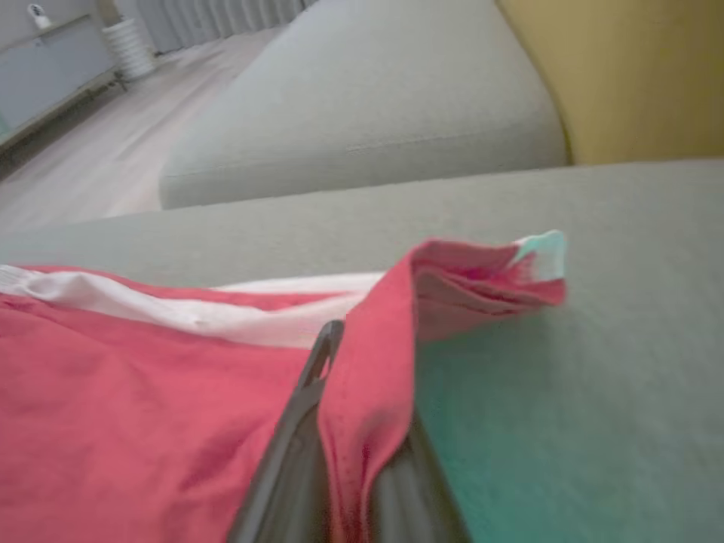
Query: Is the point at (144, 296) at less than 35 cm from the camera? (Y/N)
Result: Y
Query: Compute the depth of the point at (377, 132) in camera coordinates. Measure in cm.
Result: About 45.5 cm from the camera.
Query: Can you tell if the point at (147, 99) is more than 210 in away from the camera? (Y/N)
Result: N
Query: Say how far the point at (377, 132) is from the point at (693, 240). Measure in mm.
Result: My estimate is 336 mm.
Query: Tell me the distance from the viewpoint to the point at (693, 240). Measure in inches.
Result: Somewhere near 7.7 in.
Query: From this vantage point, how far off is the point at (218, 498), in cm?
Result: It's about 11.4 cm away.
